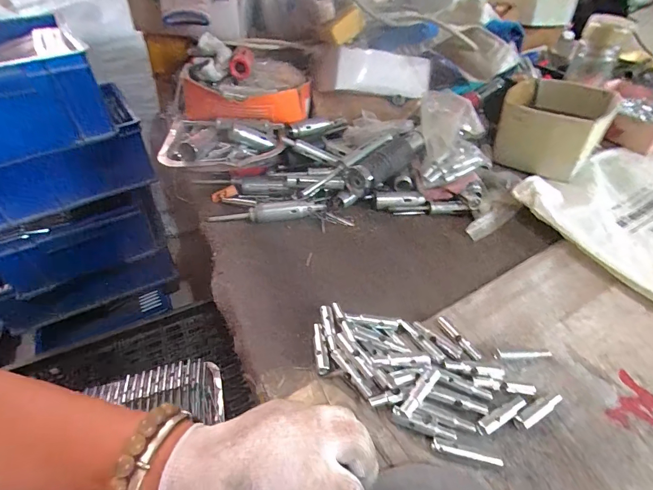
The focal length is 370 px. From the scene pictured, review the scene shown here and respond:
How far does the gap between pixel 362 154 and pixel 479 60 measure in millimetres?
298

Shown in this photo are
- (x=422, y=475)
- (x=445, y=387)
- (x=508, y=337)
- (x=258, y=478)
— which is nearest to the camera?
(x=258, y=478)

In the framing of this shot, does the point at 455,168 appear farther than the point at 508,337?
Yes

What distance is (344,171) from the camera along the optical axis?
507 millimetres

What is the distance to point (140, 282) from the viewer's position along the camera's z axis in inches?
37.93

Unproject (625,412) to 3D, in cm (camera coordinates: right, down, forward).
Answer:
(25.7, 14.4, 31.4)

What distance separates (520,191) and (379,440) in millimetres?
388

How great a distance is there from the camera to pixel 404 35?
1.968 ft

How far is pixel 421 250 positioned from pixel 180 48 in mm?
535

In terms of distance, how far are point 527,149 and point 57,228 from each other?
0.908 metres

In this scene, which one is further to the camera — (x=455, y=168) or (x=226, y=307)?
(x=455, y=168)

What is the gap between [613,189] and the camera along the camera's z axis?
547mm

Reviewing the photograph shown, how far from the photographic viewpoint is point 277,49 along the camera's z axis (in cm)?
62.3

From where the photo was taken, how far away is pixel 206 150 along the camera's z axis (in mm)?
539

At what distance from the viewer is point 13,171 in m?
0.650

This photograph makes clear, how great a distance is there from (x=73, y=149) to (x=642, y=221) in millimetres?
925

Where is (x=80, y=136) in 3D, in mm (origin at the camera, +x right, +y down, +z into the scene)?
(-449, -198, 667)

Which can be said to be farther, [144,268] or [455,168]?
[144,268]

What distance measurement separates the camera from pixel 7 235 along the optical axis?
28.56 inches

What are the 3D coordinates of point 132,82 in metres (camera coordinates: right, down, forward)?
(-0.584, -0.490, 1.099)

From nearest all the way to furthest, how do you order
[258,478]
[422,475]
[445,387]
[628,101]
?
[258,478] → [422,475] → [445,387] → [628,101]

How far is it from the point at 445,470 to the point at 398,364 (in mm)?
84

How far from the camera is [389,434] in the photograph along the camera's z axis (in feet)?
0.962
